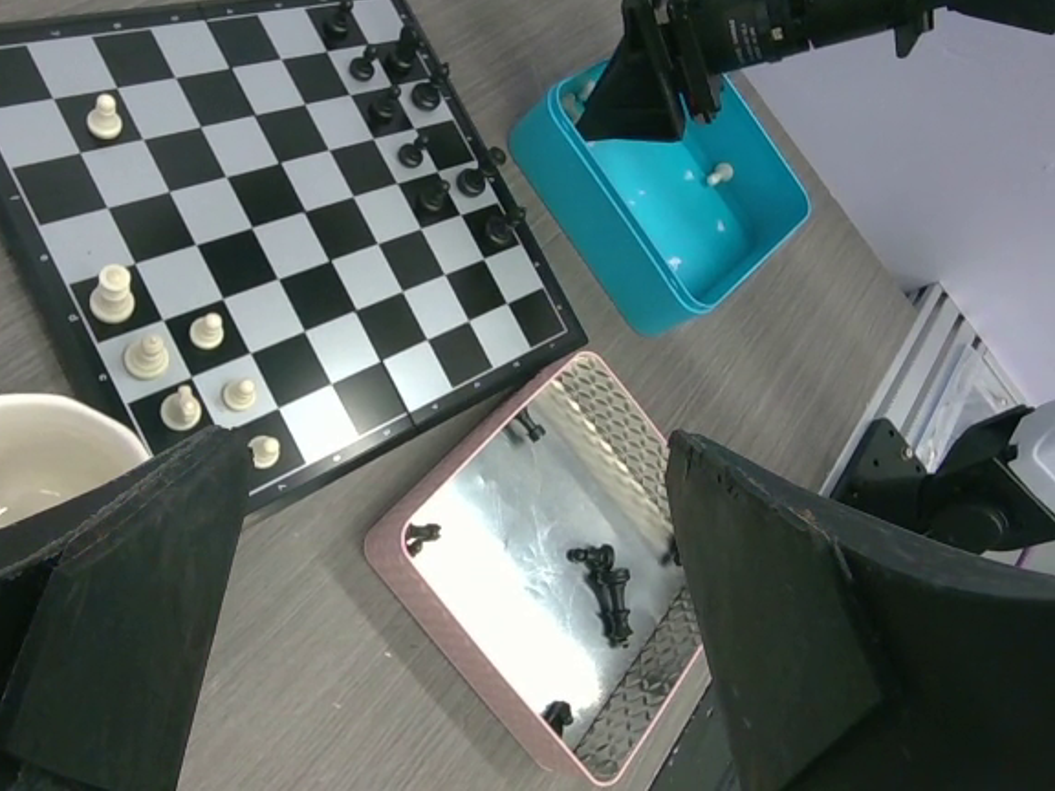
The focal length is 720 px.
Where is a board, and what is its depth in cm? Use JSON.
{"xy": [253, 196], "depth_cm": 39.2}
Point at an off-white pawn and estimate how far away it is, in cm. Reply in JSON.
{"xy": [107, 123], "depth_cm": 35.9}
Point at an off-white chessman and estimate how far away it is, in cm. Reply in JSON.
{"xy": [110, 301], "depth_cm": 33.1}
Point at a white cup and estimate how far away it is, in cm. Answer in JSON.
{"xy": [8, 456], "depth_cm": 24.9}
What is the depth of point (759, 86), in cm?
71.1
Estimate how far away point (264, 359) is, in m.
0.370
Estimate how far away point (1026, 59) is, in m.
0.587
